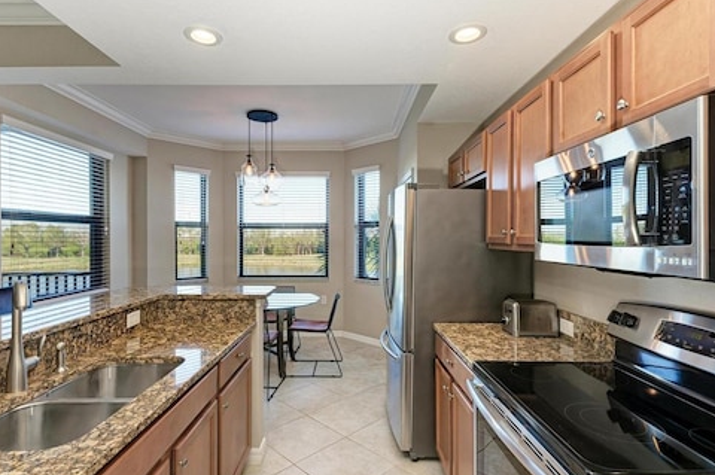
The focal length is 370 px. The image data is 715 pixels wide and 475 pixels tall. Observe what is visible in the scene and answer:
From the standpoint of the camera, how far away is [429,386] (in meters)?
2.45

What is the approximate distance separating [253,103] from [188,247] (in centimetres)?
235

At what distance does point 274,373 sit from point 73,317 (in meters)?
2.68

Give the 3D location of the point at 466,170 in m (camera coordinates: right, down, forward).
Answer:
(0.82, -0.51, 2.85)

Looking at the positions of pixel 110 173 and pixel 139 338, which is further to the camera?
pixel 110 173

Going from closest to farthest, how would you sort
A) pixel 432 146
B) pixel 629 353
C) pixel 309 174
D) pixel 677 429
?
pixel 677 429 → pixel 629 353 → pixel 432 146 → pixel 309 174

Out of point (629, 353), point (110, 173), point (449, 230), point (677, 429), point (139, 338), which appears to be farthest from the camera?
point (110, 173)

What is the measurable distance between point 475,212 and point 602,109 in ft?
3.59

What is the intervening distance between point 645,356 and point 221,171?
5.12 metres

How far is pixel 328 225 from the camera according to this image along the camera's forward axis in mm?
5378

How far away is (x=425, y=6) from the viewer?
161 centimetres

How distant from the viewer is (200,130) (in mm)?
4605

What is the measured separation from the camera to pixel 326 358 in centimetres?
447

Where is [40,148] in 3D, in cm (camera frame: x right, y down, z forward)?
(-288, -81, 328)

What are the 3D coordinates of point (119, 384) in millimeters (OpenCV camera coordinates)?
(-1072, 664, 1642)

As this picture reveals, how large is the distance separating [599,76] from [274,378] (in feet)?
11.9

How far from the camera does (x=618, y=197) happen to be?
1.21 meters

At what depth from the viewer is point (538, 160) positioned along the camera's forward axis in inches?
72.4

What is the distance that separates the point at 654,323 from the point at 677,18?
1060 mm

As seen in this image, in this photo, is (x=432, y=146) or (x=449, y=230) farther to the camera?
(x=432, y=146)

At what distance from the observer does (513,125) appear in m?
2.09

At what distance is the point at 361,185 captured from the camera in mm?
5227

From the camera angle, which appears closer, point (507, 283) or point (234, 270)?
point (507, 283)
